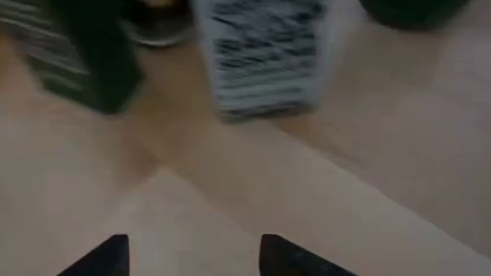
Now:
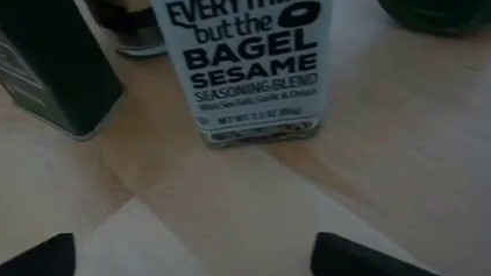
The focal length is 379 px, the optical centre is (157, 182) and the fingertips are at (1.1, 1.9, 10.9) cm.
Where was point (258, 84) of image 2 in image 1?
[271, 67]
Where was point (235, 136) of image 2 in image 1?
[247, 112]
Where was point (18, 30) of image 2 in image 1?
[76, 23]
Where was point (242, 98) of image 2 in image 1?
[257, 79]
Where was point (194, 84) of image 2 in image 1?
[220, 67]
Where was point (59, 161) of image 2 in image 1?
[90, 137]
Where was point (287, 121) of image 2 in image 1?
[291, 98]
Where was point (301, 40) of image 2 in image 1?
[308, 32]
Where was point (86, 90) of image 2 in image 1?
[117, 74]
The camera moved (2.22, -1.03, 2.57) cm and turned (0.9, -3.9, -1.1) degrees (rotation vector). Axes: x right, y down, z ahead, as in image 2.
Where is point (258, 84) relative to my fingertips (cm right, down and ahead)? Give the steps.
Same point in image 1: (271, 67)
Lens distortion: small
Without the rotation = (271, 67) rotated by (-0.9, 3.9, 1.1) degrees = (301, 73)
Shift in x = 301 − 258 = 43 px
Pixels from centre = 301 − 157 = 144 px
Depth = (focal length × move right − pixels from centre × move ahead) / shift = (379 × 2.22 − 144 × 2.57) / 43 = (841.38 − 370.08) / 43 = 471.3 / 43 = 11.0 cm
Right of the camera = (x − centre x) × depth / focal length = (258 − 157) × 11.0 / 379 = 2.9 cm
Down from the camera = (y − centre y) × depth / focal length = (84 − 182) × 11.0 / 379 = -2.8 cm
From the fingertips = (right, down, depth) − fingertips = (2.9, -2.8, 11.0) − (1.1, 1.9, 10.9) = (1.8, -4.7, 0.1) cm
Would closing now pinch that exact spot? no
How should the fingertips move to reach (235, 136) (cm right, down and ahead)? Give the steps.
Same point in image 1: (247, 112)
Lens distortion: small
Without the rotation = (247, 112) rotated by (-0.9, 3.9, 1.1) degrees = (276, 119)
Shift in x = 276 − 235 = 41 px
Pixels from centre = 276 − 157 = 119 px
Depth = (focal length × move right − pixels from centre × move ahead) / shift = (379 × 2.22 − 119 × 2.57) / 41 = (841.38 − 305.83) / 41 = 535.55 / 41 = 13.1 cm
Right of the camera = (x − centre x) × depth / focal length = (235 − 157) × 13.1 / 379 = 2.7 cm
Down from the camera = (y − centre y) × depth / focal length = (136 − 182) × 13.1 / 379 = -1.6 cm
From the fingertips = (right, down, depth) − fingertips = (2.7, -1.6, 13.1) − (1.1, 1.9, 10.9) = (1.6, -3.5, 2.2) cm
Would closing now pinch that exact spot? no
